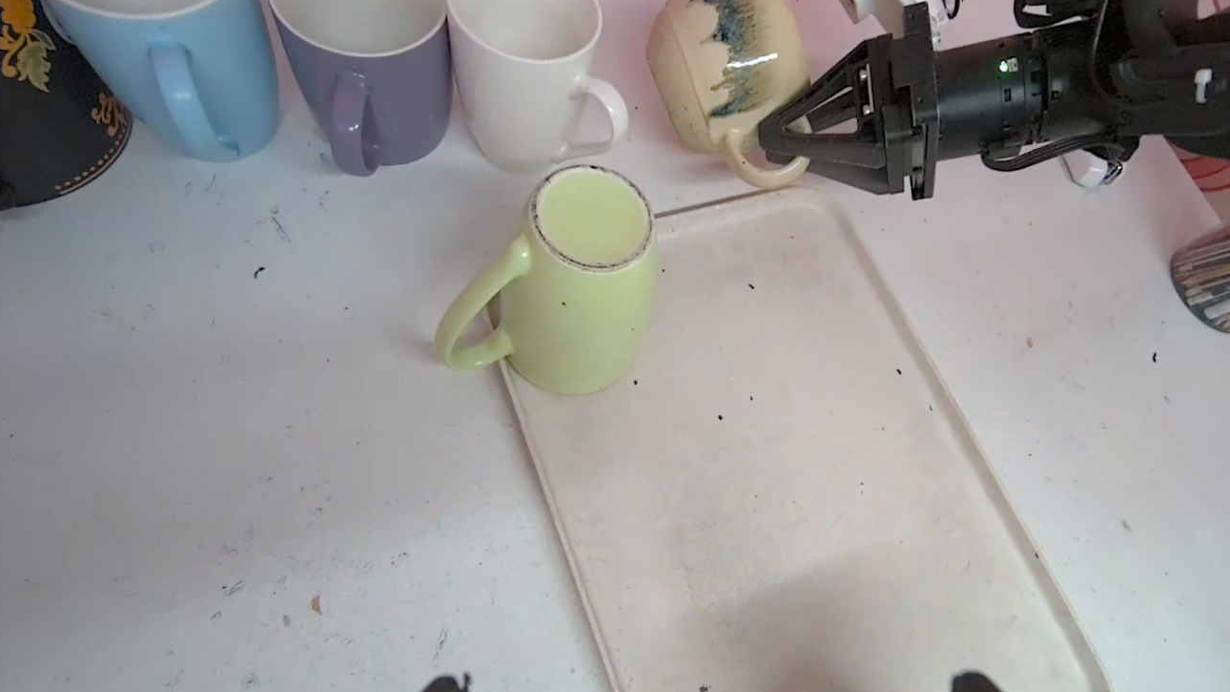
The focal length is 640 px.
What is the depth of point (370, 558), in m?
0.31
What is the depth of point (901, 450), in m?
0.42
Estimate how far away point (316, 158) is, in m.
0.39
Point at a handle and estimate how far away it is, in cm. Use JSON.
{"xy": [478, 355], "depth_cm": 34.4}
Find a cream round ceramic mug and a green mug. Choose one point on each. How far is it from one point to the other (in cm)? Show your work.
Cream round ceramic mug: pixel (726, 53), depth ≈ 36.5 cm
Green mug: pixel (573, 276), depth ≈ 28.7 cm
Gap across the image ≈ 14.5 cm
Depth gap = 36.5 - 28.7 = 7.8 cm
Total distance = √(gap across the image² + depth gap²) = √(14.5² + 7.8²) = 16.5 cm
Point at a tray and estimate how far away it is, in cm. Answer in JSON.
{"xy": [802, 555], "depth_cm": 37.0}
